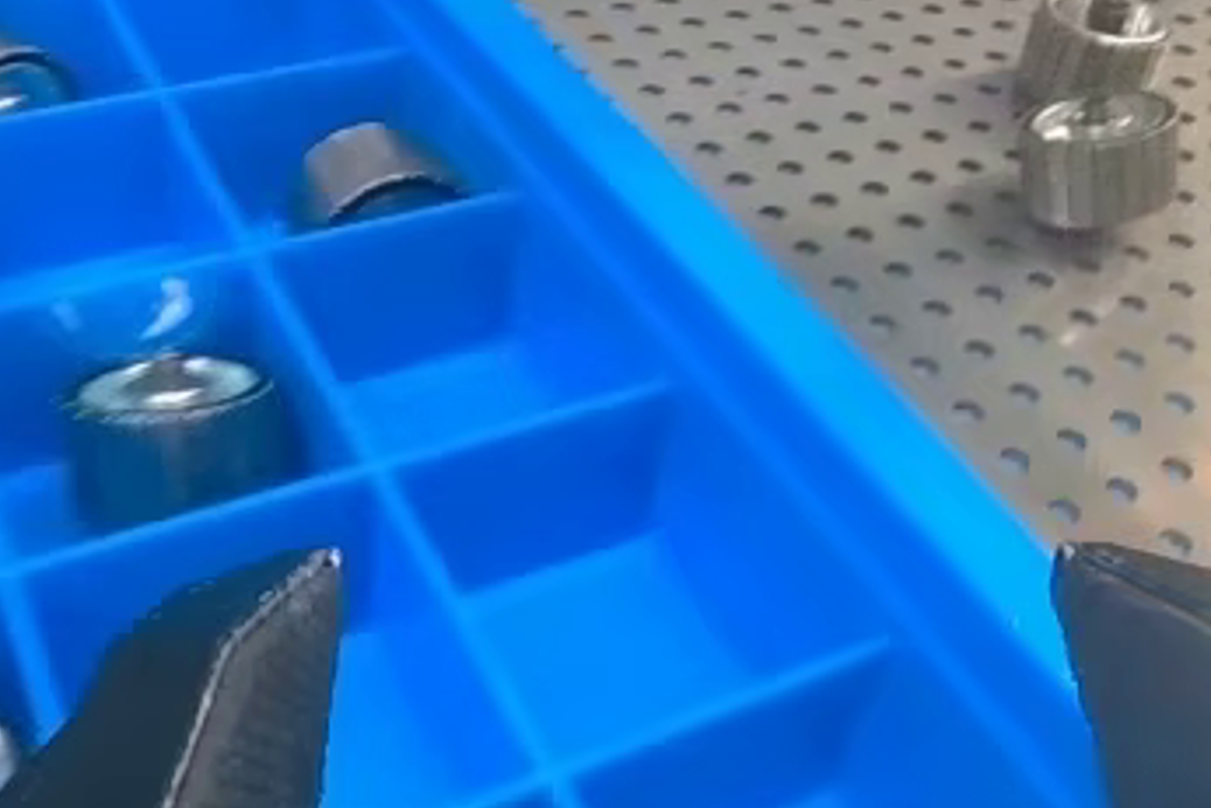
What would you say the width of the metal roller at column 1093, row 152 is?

1.4 in.

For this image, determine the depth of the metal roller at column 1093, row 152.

12.4 in.

